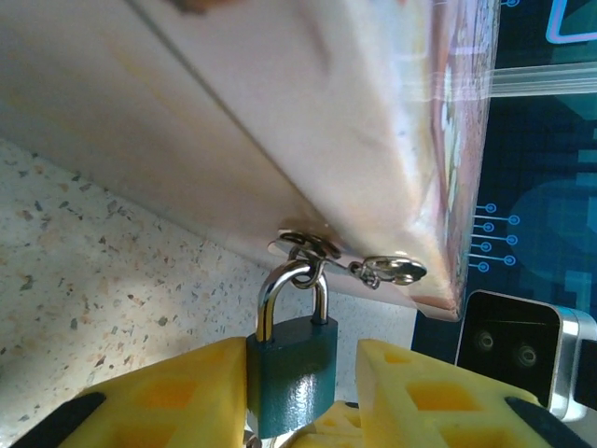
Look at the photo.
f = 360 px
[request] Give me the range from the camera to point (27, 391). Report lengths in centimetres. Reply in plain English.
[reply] Around 8.7 cm.
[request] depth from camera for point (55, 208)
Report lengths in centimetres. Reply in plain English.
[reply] Estimated at 8.8 cm.
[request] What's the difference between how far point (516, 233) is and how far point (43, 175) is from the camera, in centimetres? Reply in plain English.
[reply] That's about 54.7 cm.
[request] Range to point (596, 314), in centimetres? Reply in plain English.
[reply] Approximately 55.3 cm.
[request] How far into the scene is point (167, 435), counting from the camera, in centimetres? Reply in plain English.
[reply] About 5.7 cm.
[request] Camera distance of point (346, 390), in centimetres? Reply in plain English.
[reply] Somewhere near 30.7 cm.
